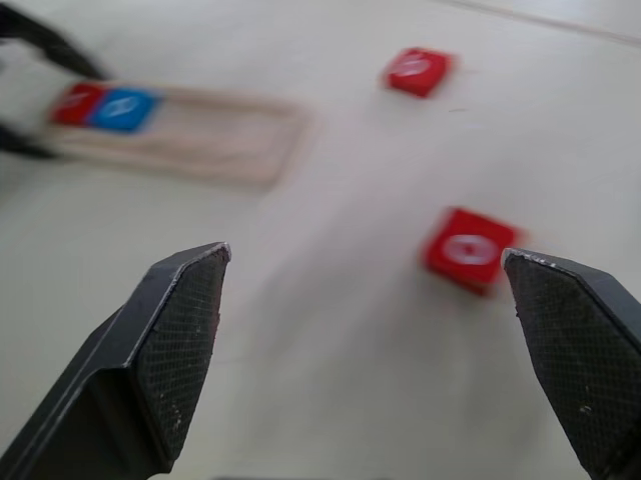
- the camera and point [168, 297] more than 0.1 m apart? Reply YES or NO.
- NO
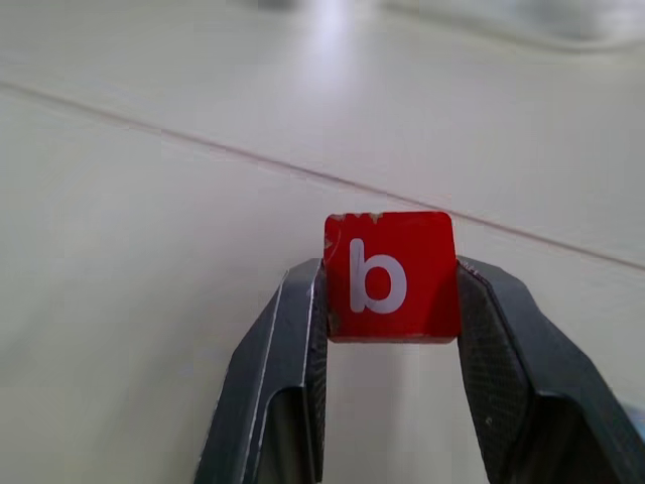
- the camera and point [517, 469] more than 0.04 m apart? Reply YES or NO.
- YES
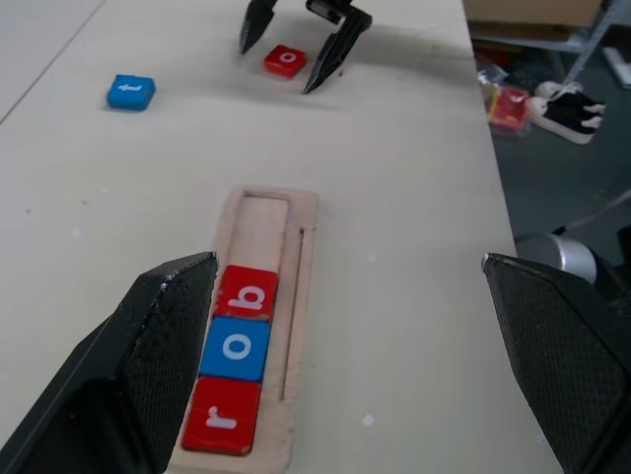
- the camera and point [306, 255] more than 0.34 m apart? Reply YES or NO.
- NO
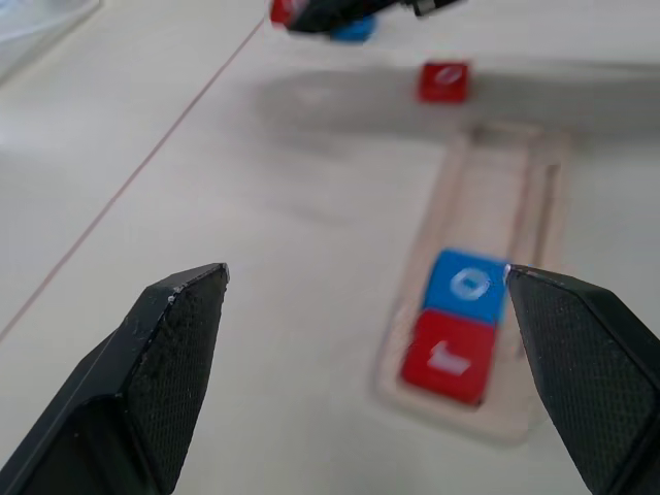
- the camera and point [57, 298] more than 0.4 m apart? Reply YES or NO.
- NO
